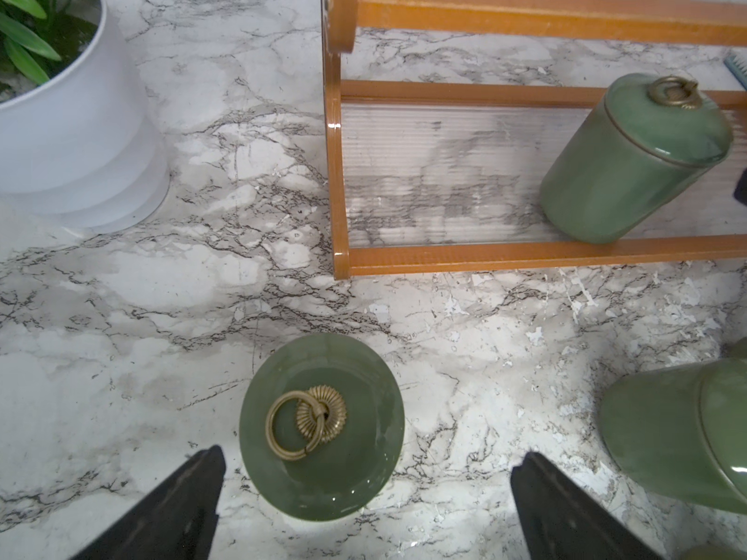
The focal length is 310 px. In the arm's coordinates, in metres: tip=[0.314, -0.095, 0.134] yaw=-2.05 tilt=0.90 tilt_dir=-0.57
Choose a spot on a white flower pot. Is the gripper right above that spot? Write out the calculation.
White flower pot: at (35, 122)
Where the gripper would land: (355, 455)
Offset right in the picture ≈ -0.157 m
Offset up in the picture ≈ 0.137 m
Picture right, in the arm's axes = (cos(yaw), sin(yaw)) = (cos(-2.05), sin(-2.05)) = (-0.461, -0.887)
Picture up, in the arm's axes = (-sin(yaw), cos(yaw)) = (0.887, -0.461)
Move = offset right * picture right + offset up * picture up = -0.157 * (-0.461, -0.887) + 0.137 * (0.887, -0.461) = (0.194, 0.076) m
Target = tip + move = (0.314, -0.095) + (0.194, 0.076) = (0.508, -0.019) m
Length of the move = sqrt(0.194^2 + 0.076^2) = 0.208 m
Lined up (within 0.02 m)? 0.208 >= 0.02, so no
